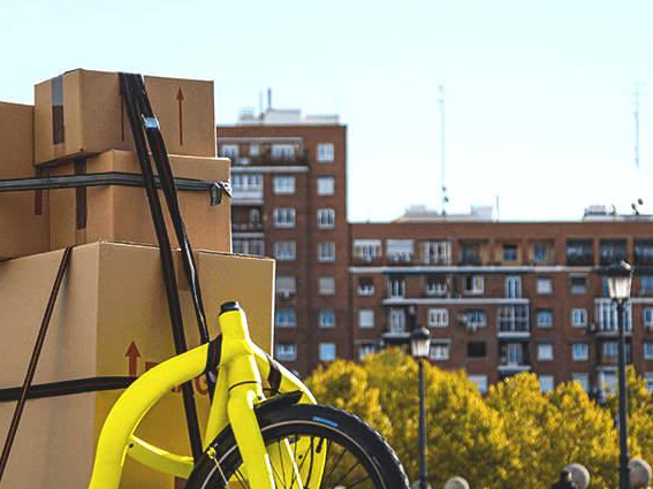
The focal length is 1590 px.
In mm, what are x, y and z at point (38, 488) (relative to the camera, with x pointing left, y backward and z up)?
(778, -4257, -660)

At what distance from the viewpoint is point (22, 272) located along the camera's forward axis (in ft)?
14.5

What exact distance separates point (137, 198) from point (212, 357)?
21.4 inches

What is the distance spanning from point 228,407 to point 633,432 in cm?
7418

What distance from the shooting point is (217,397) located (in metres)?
4.11

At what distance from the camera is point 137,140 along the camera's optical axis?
4.39m

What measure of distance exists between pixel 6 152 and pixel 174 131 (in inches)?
18.9

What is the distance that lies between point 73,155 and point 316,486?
1173mm

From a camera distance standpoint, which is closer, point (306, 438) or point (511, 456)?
point (306, 438)

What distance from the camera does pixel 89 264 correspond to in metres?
4.21

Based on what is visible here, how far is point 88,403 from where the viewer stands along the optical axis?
164 inches

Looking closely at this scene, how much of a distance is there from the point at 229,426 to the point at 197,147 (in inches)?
36.0

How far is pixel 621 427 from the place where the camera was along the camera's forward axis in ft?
89.3

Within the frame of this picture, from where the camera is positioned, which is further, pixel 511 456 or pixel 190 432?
pixel 511 456

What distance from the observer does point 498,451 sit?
79193mm

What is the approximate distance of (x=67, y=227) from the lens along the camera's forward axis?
4417mm

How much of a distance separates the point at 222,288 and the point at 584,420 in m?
77.0

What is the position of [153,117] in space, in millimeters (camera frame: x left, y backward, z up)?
(483, -4440, 354)

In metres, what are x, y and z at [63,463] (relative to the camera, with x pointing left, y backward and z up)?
(0.70, -4.18, -0.58)

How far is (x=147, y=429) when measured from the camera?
4.28 metres
